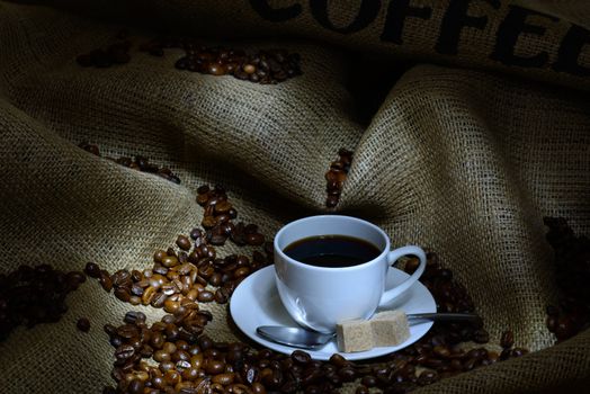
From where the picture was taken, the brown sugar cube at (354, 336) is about 871 mm away.
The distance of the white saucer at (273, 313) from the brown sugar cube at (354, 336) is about 75 mm.
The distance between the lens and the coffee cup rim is 862 mm.
